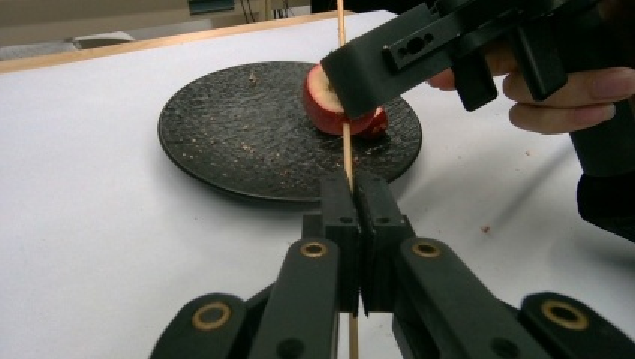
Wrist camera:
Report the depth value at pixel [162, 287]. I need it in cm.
Around 16.9 centimetres.
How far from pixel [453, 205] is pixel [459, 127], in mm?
115 millimetres or so.
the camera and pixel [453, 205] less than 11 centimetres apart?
No.
